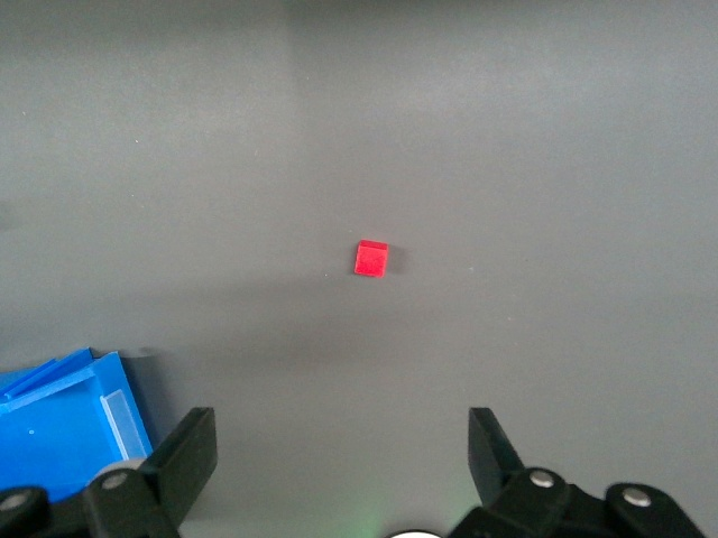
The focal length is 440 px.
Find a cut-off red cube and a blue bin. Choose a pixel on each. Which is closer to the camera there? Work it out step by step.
Cut-off red cube: at (373, 252), depth ≈ 53.3 cm
Blue bin: at (71, 420), depth ≈ 63.7 cm
Compare the depths: 53.3 < 63.7
Closer to the camera: cut-off red cube
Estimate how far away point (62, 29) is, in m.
0.52
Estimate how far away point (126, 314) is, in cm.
61.1
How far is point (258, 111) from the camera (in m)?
0.53
